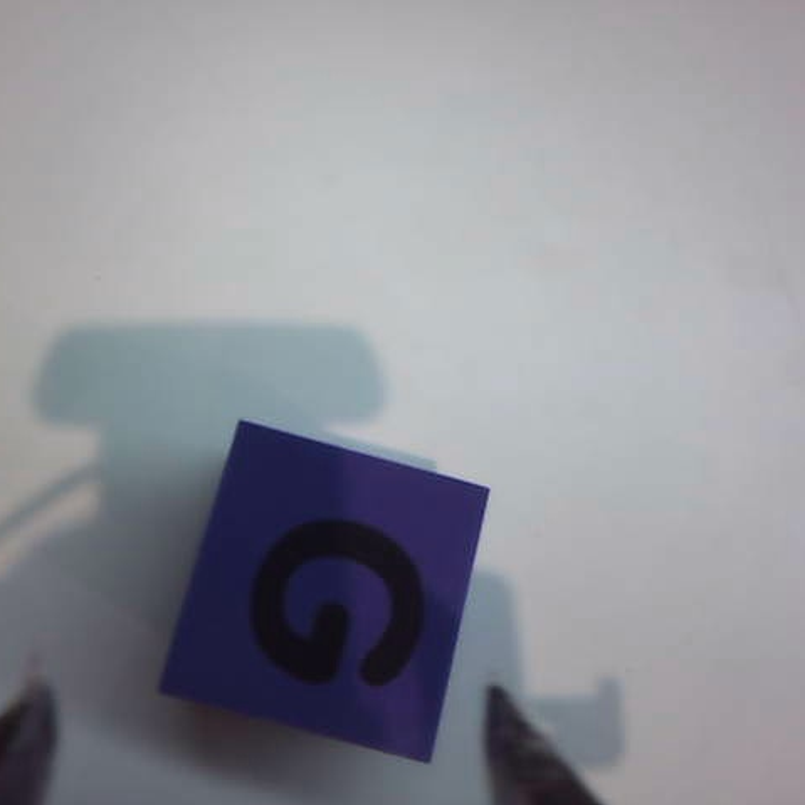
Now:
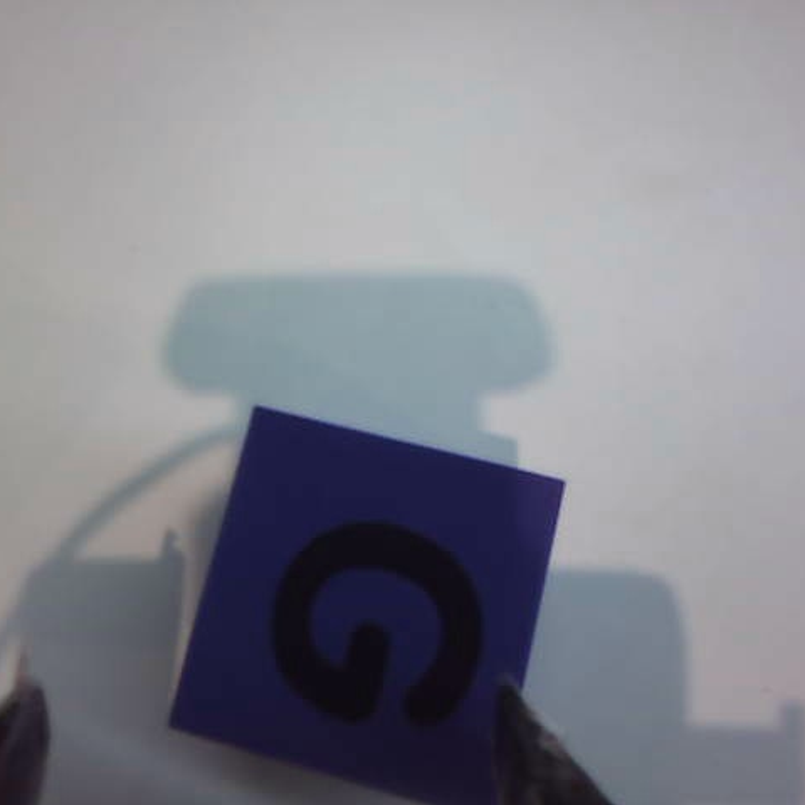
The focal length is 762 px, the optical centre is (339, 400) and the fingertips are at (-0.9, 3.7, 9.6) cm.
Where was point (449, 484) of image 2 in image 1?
[400, 489]
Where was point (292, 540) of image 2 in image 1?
[270, 533]
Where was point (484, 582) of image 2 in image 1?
[426, 570]
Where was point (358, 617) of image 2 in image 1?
[324, 598]
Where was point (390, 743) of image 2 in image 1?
[348, 702]
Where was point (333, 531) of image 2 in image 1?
[305, 526]
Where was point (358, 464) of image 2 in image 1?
[327, 471]
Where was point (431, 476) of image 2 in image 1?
[386, 482]
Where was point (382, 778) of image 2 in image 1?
[340, 732]
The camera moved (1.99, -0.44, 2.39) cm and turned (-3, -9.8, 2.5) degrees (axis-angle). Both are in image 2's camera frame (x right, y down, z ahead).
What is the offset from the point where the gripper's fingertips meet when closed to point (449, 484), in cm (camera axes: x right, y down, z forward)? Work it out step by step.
Same point in image 1: (400, 489)
Lens distortion: small
Corrected for the turn = (400, 489) rotated by (3, 9.8, -2.5) degrees = (537, 445)
Parallax in x = 537 − 449 = 88 px
Pixels from centre = 537 − 339 = 198 px
Depth = (focal length × move right − pixels from centre × move ahead) ÷ parallax = (762 × 1.99 − 198 × 2.39) ÷ 88 = (1516.38 − 473.22) ÷ 88 = 1043.16 ÷ 88 = 11.9 cm
Right of the camera = (x − centre x) × depth ÷ focal length = (449 − 339) × 11.9 ÷ 762 = 1.7 cm
Down from the camera = (y − centre y) × depth ÷ focal length = (484 − 400) × 11.9 ÷ 762 = 1.3 cm
Offset = (right, down, depth) − fingertips = (1.7, 1.3, 11.9) − (-0.9, 3.7, 9.6) = (2.6, -2.4, 2.3) cm
Would the fingertips close on that exact spot? no
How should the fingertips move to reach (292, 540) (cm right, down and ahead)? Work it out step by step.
Same point in image 1: (270, 533)
Lens distortion: small
Corrected for the turn = (270, 533) rotated by (3, 9.8, -2.5) degrees = (406, 492)
Parallax in x = 406 − 292 = 114 px
Pixels from centre = 406 − 339 = 67 px
Depth = (focal length × move right − pixels from centre × move ahead) ÷ parallax = (762 × 1.99 − 67 × 2.39) ÷ 114 = (1516.38 − 160.13) ÷ 114 = 1356.25 ÷ 114 = 11.9 cm
Right of the camera = (x − centre x) × depth ÷ focal length = (292 − 339) × 11.9 ÷ 762 = -0.7 cm
Down from the camera = (y − centre y) × depth ÷ focal length = (540 − 400) × 11.9 ÷ 762 = 2.2 cm
Offset = (right, down, depth) − fingertips = (-0.7, 2.2, 11.9) − (-0.9, 3.7, 9.6) = (0.2, -1.5, 2.3) cm
Would the fingertips close on that exact spot? no
